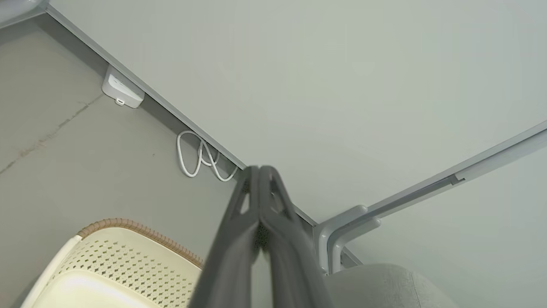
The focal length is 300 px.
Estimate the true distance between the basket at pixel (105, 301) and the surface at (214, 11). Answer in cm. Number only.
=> 56.2
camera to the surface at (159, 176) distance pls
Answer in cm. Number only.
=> 68.7
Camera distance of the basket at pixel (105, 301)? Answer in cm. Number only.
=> 45.6
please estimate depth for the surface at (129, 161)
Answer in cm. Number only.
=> 64.7
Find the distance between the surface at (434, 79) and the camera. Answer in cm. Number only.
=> 64.2
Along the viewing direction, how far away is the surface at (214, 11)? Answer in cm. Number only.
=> 58.6
